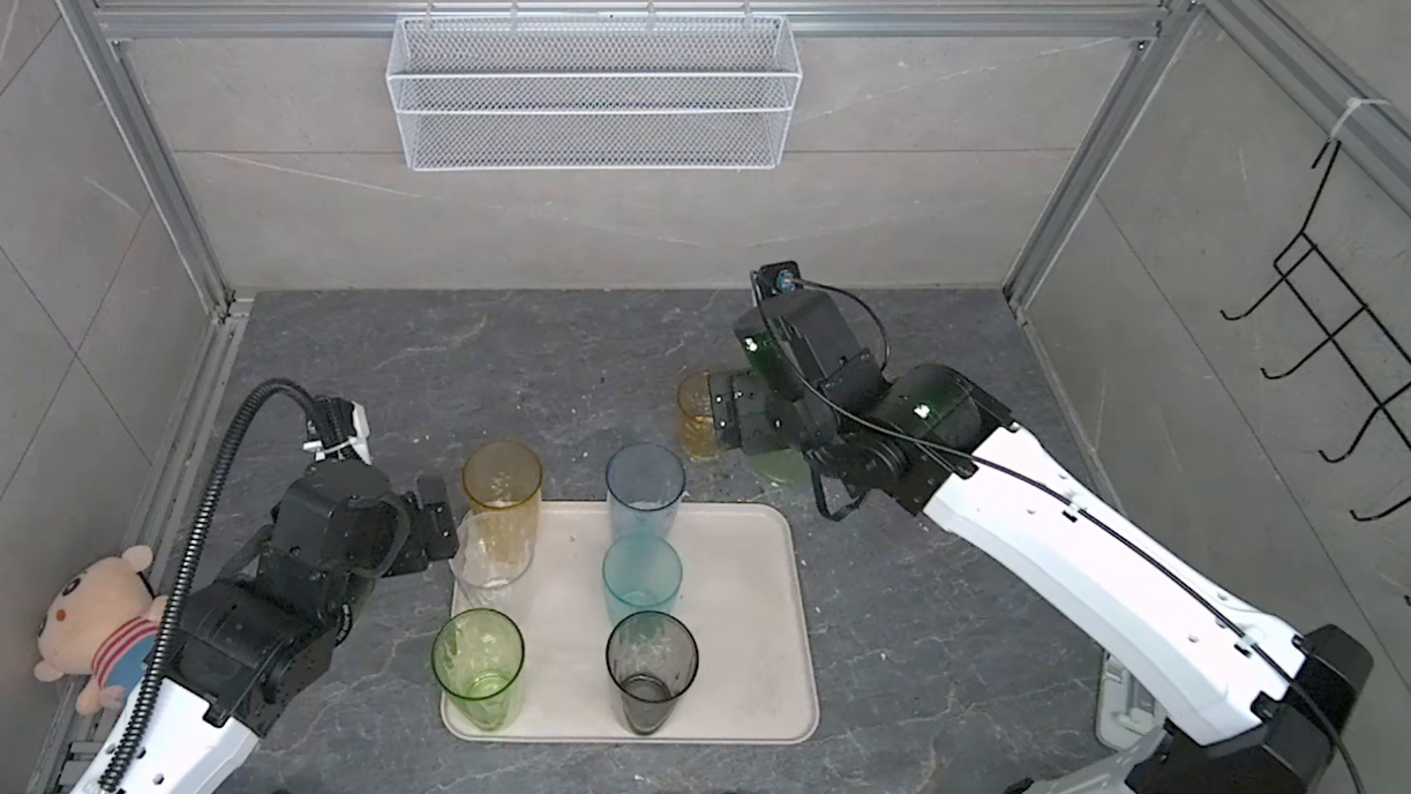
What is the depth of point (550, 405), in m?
1.11
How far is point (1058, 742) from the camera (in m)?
0.84
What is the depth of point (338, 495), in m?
0.52
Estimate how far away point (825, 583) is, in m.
0.95
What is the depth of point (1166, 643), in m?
0.43
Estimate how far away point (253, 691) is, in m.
0.48
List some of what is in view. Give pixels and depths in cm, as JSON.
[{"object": "dark grey plastic cup", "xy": [653, 657], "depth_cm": 71.6}, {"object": "teal plastic cup", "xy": [631, 582], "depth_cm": 91.6}, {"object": "tall green plastic cup", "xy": [478, 669], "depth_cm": 85.2}, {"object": "tall amber plastic cup", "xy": [502, 508], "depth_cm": 85.2}, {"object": "white wire mesh basket", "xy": [464, 98], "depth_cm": 90.6}]
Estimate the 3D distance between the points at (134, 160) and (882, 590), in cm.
104.0
